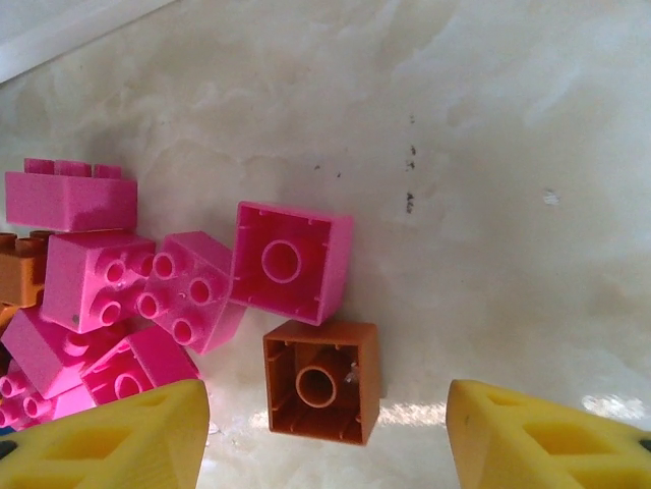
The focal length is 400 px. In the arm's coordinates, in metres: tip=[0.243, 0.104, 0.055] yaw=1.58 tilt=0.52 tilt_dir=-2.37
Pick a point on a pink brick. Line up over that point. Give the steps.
Pink brick: pixel (59, 196)
Where the gripper would land: (360, 361)
Offset right in the picture: about -0.103 m
Offset up in the picture: about 0.050 m
Picture right, in the arm's axes = (cos(yaw), sin(yaw)) = (cos(1.58), sin(1.58)) = (-0.009, 1.000)
Picture up, in the arm's axes = (-sin(yaw), cos(yaw)) = (-1.000, -0.009)
Move = offset right * picture right + offset up * picture up = -0.103 * (-0.009, 1.000) + 0.050 * (-1.000, -0.009) = (-0.049, -0.103) m
Goal = tip + move = (0.243, 0.104) + (-0.049, -0.103) = (0.194, 0.001) m
Length of the move = sqrt((-0.049)^2 + (-0.103)^2) = 0.114 m
Lined up before the move (within 0.02 m)? 0.114 >= 0.02, so no
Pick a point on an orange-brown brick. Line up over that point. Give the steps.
Orange-brown brick: pixel (23, 255)
Where the gripper would land: (360, 361)
Offset right in the picture: about -0.128 m
Offset up in the picture: about 0.028 m
Picture right, in the arm's axes = (cos(yaw), sin(yaw)) = (cos(1.58), sin(1.58)) = (-0.009, 1.000)
Picture up, in the arm's axes = (-sin(yaw), cos(yaw)) = (-1.000, -0.009)
Move = offset right * picture right + offset up * picture up = -0.128 * (-0.009, 1.000) + 0.028 * (-1.000, -0.009) = (-0.027, -0.128) m
Goal = tip + move = (0.243, 0.104) + (-0.027, -0.128) = (0.216, -0.024) m
Length of the move = sqrt((-0.027)^2 + (-0.128)^2) = 0.131 m
Lined up before the move (within 0.02 m)? 0.131 >= 0.02, so no
